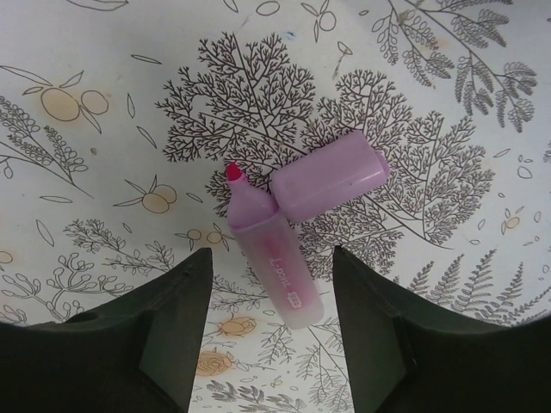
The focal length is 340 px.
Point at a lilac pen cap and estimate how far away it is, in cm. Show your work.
Pixel: (345, 169)
Edge pixels: (278, 202), (379, 152)
Apparent size = sqrt((379 - 278)^2 + (202 - 152)^2) = 113 px
Real size: about 4.1 cm
Distance from the camera = focal length * real size / apparent size = 340 * 4.1 / 113 = 12.3 cm
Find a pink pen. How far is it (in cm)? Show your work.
Pixel: (267, 240)
Edge pixels: (246, 258), (293, 231)
Apparent size = sqrt((293 - 246)^2 + (258 - 231)^2) = 54 px
Real size: about 2.3 cm
Distance from the camera = focal length * real size / apparent size = 340 * 2.3 / 54 = 14.5 cm
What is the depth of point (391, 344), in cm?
7.1
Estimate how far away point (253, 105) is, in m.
0.12
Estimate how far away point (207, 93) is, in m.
0.12
